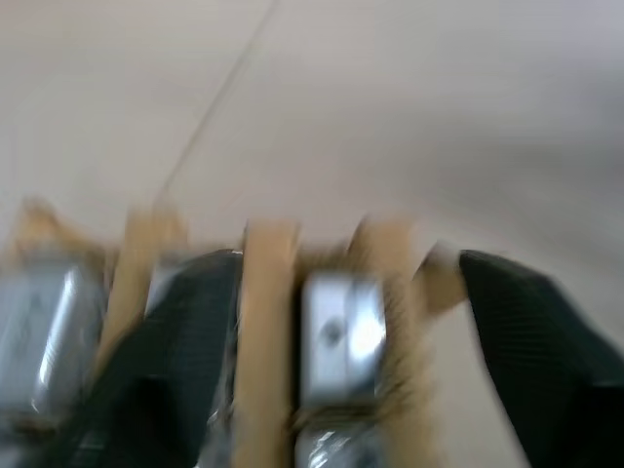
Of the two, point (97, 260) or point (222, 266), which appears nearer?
point (222, 266)

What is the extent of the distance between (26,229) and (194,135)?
3.99 inches

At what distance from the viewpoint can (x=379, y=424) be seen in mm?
105

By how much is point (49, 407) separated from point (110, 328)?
0.082 ft

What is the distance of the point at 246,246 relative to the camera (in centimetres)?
14.1

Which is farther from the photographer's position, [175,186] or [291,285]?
[175,186]

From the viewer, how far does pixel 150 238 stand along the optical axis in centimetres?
13.3

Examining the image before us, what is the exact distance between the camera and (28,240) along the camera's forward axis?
0.127 metres

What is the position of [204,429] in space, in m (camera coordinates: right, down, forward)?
(-0.021, 0.038, 0.075)

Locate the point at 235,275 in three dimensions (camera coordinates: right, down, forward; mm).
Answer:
(-20, 10, 97)

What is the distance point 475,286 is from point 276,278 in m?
0.067

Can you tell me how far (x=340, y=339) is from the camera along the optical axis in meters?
0.113

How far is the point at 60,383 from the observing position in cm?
10.8

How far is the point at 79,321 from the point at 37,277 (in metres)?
0.021

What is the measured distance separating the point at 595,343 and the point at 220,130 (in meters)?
0.195

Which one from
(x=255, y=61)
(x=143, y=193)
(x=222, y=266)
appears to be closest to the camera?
(x=222, y=266)

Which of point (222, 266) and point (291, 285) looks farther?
point (291, 285)

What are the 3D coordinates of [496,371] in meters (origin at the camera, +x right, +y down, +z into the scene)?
(0.037, 0.028, 0.078)

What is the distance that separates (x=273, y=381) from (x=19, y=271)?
0.288 ft

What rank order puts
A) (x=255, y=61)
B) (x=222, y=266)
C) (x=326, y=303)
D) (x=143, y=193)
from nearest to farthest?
(x=222, y=266) < (x=326, y=303) < (x=143, y=193) < (x=255, y=61)

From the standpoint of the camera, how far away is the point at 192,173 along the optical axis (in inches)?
7.78

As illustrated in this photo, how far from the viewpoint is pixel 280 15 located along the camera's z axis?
0.872ft

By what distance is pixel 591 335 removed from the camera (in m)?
0.064
